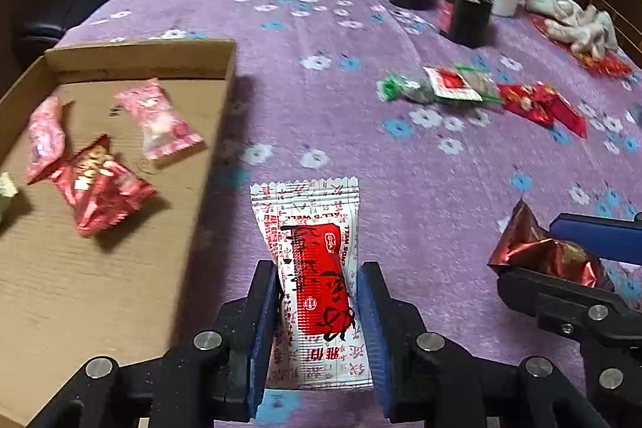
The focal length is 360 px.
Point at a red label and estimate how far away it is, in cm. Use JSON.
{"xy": [323, 306], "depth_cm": 11.0}
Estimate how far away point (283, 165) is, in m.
0.242
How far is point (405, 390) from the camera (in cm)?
6.8
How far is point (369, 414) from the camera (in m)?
0.140
